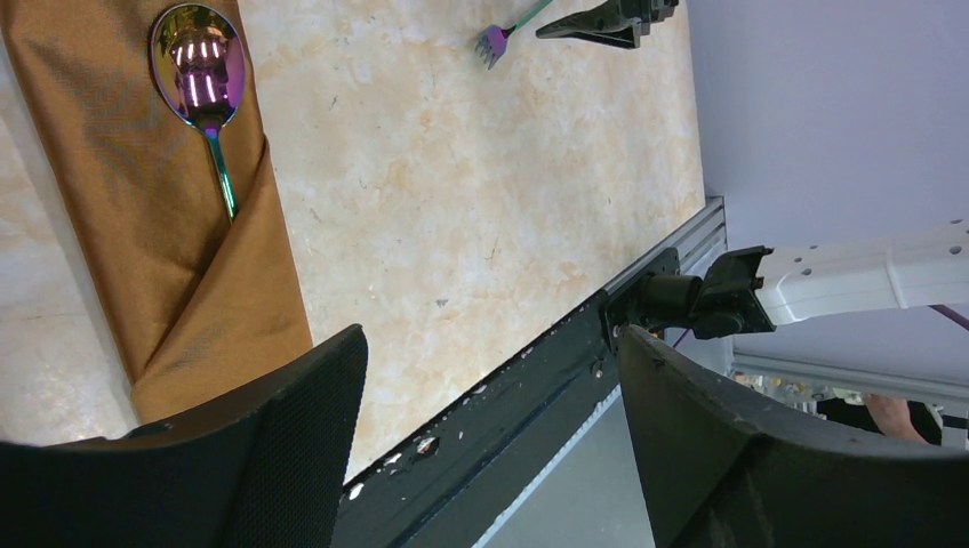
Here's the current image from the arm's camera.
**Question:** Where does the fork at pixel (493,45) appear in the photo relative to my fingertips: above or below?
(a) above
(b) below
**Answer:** (a) above

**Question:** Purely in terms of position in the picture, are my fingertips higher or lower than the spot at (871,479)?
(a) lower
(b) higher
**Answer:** (b) higher

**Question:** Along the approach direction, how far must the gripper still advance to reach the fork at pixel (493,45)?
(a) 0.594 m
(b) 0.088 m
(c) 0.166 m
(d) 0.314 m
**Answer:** (d) 0.314 m

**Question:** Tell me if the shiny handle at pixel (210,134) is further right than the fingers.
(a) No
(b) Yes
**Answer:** (a) No

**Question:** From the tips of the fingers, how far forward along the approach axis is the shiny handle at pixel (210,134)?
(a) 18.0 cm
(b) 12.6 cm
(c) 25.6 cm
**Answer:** (b) 12.6 cm

